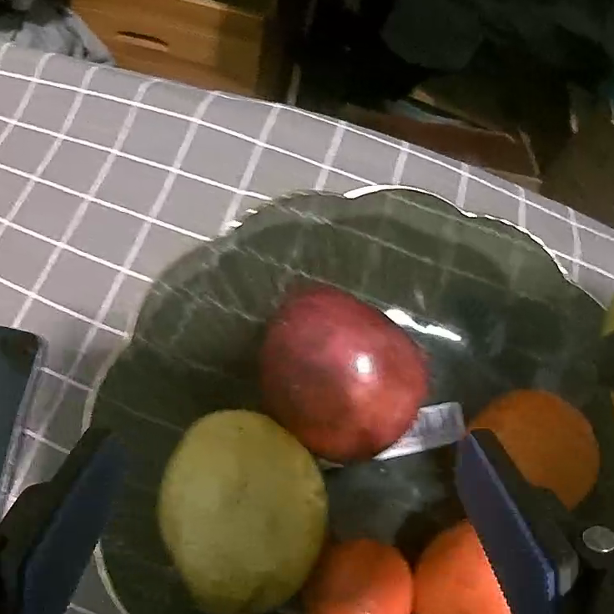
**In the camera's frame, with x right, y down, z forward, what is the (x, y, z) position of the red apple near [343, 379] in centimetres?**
[2.0, 3.0, 17.9]

